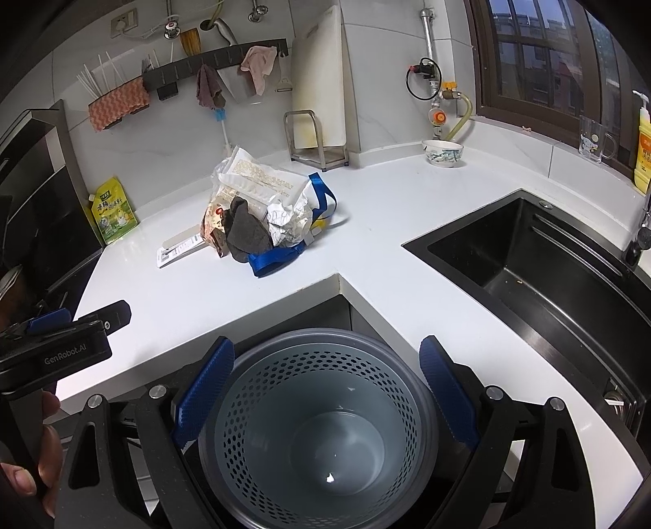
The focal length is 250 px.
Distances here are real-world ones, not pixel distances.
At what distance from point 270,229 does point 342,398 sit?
0.296m

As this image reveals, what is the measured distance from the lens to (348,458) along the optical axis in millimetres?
361

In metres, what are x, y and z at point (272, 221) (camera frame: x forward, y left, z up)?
(0.299, 0.067, 0.069)

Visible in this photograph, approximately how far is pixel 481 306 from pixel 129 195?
2.851 ft

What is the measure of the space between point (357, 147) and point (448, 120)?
31.5 cm

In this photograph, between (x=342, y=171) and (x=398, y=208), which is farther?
(x=342, y=171)

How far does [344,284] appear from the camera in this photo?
0.297 m

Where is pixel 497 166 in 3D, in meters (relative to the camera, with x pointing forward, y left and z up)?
(0.527, -0.476, 0.309)

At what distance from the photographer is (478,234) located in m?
0.376

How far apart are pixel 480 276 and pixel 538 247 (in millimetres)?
177

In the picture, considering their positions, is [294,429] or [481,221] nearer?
[481,221]

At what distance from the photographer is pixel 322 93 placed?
0.484 meters

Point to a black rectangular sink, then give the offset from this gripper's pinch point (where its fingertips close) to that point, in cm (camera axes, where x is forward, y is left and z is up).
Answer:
[529,261], offset (32.4, -48.3, 7.6)

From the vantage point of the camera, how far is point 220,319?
0.264 meters

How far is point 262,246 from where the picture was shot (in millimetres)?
308

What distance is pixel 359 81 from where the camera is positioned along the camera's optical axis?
18.36 inches

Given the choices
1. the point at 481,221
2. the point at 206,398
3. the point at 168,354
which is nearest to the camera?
the point at 206,398

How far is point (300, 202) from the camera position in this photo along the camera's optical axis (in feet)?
1.058

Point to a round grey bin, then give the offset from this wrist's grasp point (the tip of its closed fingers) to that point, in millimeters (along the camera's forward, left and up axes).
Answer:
[321, 423], offset (290, 11, -241)
